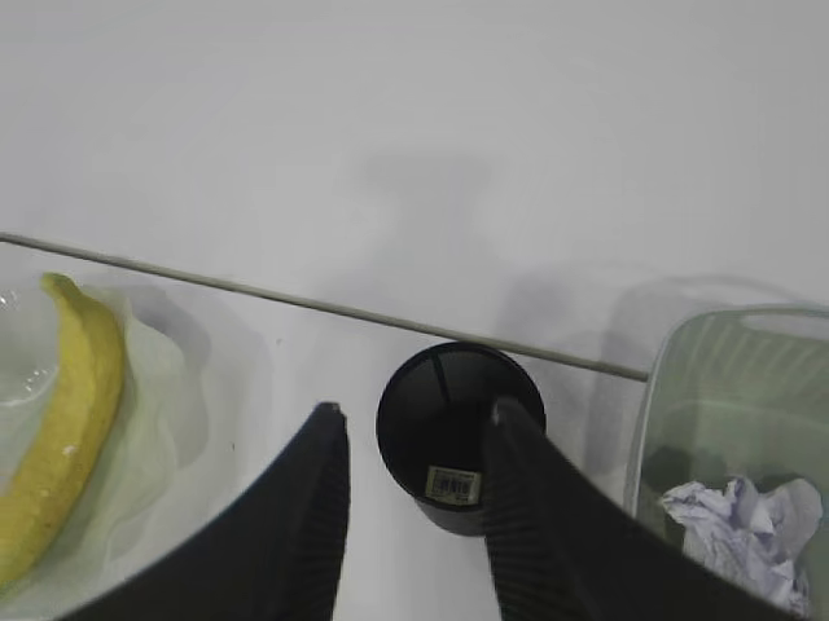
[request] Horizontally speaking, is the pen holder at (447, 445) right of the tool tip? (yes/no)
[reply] yes
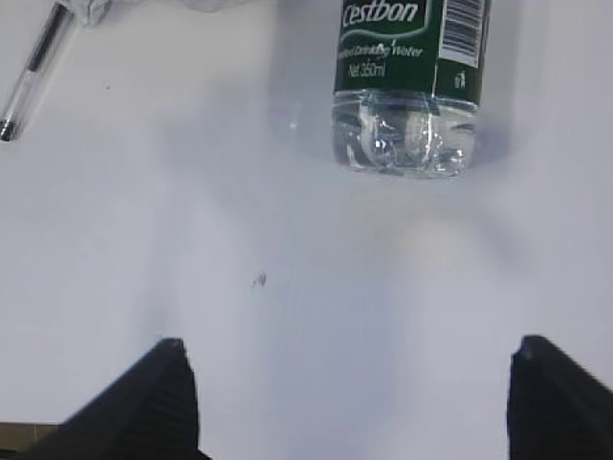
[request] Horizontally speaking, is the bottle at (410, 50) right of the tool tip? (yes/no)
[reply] yes
